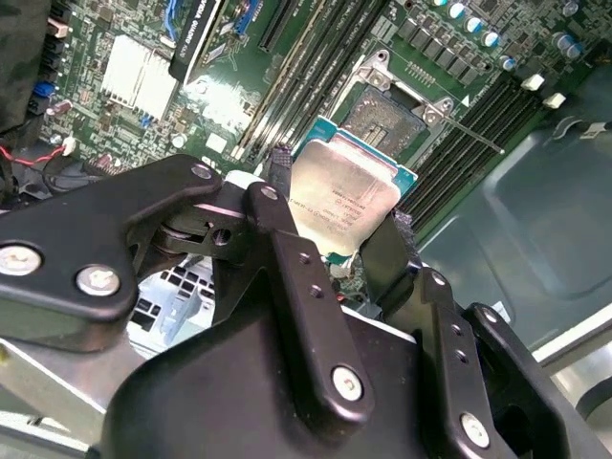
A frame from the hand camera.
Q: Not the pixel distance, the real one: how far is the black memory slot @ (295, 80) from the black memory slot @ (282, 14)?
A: About 4.0 cm apart.
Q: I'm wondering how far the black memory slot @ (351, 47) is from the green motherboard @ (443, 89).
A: About 6.8 cm, straight-line.
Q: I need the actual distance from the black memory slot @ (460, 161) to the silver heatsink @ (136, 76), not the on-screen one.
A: Around 23.6 cm, point to point.
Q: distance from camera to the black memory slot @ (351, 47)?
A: Roughly 24.2 cm.
